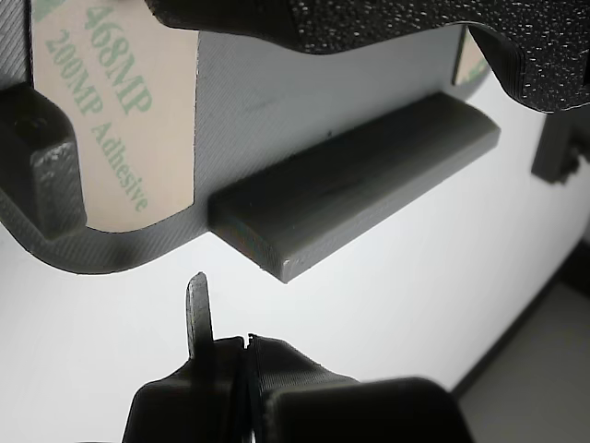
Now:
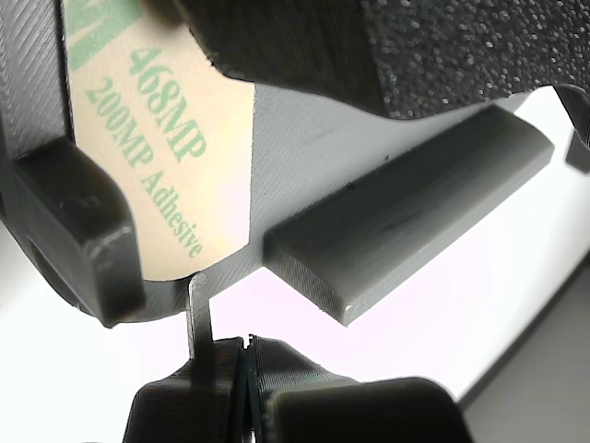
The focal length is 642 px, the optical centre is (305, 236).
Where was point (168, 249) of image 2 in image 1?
[115, 200]
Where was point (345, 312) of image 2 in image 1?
[283, 267]
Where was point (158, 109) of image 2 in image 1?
[108, 62]
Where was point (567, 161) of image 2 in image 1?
[533, 171]
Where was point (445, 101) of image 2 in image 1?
[356, 34]
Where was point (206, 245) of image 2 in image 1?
[152, 201]
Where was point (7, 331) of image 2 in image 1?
out of view
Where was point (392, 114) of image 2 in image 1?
[307, 47]
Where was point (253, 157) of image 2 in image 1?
[197, 118]
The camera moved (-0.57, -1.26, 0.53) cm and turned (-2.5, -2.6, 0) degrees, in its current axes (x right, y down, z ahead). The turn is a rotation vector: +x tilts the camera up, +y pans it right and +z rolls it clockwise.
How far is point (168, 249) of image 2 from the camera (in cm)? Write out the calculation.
Same point in image 1: (115, 200)
Lens distortion: too large to triangulate
Depth by eye: about 9.9 cm
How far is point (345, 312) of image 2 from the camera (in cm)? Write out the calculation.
Same point in image 1: (283, 267)
Lens distortion: small
Corrected for the turn = (283, 267) rotated by (2.5, 2.6, 0) degrees = (312, 239)
Parallax in y = 239 - 312 = -73 px
Pixels from centre = 239 - 236 = 3 px
Depth = (focal length * move down - pixels from centre * move ahead) / parallax = (642 * (-1.26) - 3 * 0.53) / (-73) = (-808.92 - 1.59) / (-73) = -810.51 / (-73) = 11.1 cm
